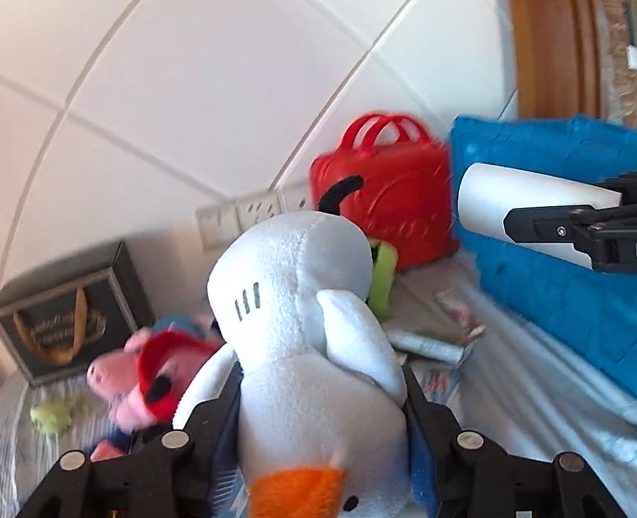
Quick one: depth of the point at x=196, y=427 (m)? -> It's about 0.08 m away.
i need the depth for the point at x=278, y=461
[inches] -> Roughly 3 in from the viewpoint.
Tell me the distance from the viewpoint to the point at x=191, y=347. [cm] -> Depth: 31 cm.
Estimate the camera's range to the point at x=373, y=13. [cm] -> The camera is 61 cm from the point at x=373, y=13.
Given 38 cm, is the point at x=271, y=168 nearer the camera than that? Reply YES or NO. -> NO.
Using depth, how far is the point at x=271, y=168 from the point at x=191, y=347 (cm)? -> 42 cm or so.
